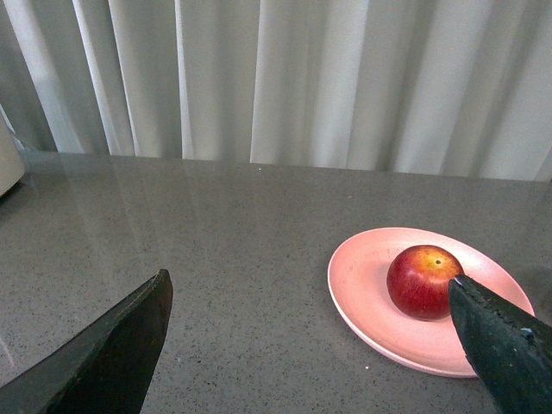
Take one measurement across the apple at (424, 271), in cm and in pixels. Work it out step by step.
Real size ≈ 7.9 cm
Edge pixels: (410, 315), (434, 246)
Size in pixels = √((434 - 410)² + (315 - 246)²) = 73 px
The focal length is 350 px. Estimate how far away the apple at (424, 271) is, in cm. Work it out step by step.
Depth = focal length × real size / size in pixels = 350 × 7.9 / 73 = 37.9 cm
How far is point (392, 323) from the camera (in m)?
0.381
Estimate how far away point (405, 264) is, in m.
0.368
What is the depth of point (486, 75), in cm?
61.6
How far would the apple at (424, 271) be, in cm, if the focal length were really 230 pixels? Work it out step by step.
Depth = focal length × real size / size in pixels = 230 × 7.9 / 73 = 24.9 cm
